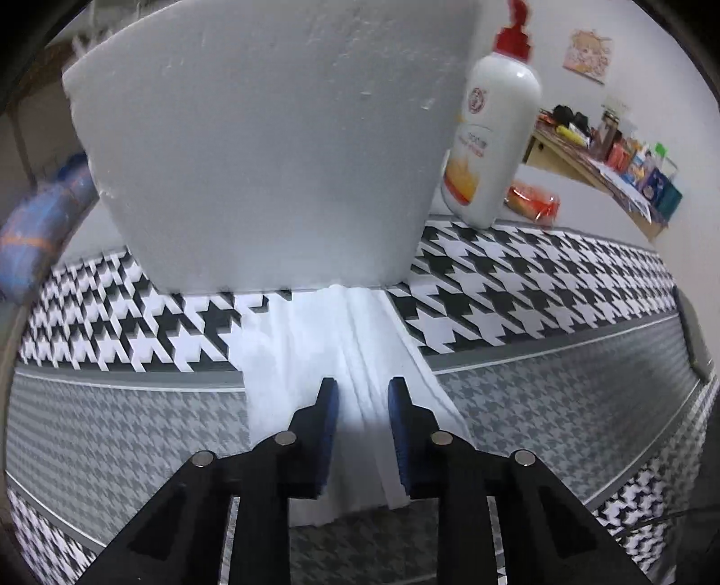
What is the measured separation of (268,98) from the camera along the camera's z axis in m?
0.070

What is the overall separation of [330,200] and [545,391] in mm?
157

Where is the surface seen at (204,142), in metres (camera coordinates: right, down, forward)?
(-0.060, -0.065, 0.078)

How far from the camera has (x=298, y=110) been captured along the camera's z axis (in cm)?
7.6

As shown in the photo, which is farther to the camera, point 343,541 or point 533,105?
point 533,105

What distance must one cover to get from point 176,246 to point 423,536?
0.187 m

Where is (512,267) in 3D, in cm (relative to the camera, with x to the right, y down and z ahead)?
(11.7, -3.6, 19.2)

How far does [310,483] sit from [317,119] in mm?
115

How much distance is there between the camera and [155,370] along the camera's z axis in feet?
0.407

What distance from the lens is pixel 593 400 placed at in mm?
131

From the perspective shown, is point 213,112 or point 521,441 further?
point 521,441

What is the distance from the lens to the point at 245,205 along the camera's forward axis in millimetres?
108

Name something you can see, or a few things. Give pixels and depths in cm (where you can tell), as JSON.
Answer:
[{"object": "red cap", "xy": [513, 42]}, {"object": "white foam box", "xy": [270, 134], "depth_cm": 8.2}, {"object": "orange packet", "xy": [533, 202], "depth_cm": 22.2}, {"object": "folded white cloth", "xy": [315, 342], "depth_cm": 14.4}, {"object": "houndstooth mat", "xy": [518, 278], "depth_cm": 18.5}]

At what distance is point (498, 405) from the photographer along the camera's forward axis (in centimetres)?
13.0

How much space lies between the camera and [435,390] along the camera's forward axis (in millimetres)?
133

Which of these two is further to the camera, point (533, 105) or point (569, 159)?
point (569, 159)

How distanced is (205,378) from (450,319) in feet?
0.465

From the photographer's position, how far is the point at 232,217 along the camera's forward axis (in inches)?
4.40
